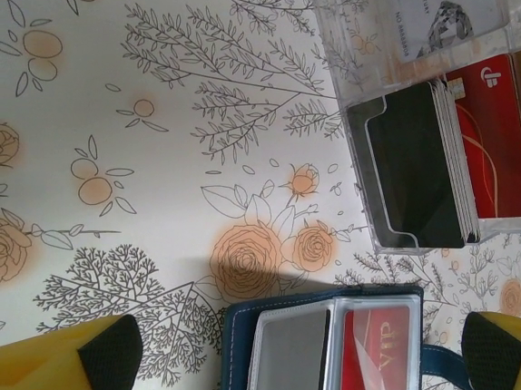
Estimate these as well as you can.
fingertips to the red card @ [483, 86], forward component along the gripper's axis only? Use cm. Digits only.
12.3
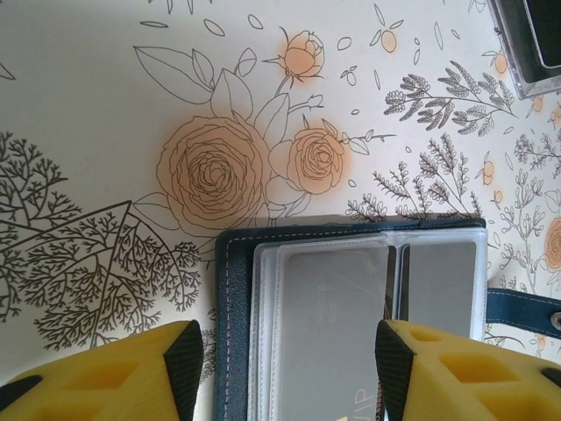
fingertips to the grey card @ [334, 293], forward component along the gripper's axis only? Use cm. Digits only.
3.4
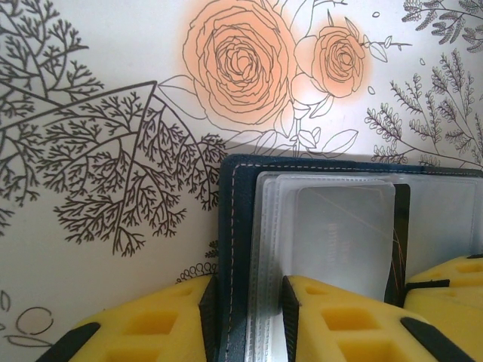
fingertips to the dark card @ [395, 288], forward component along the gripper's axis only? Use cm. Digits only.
2.2
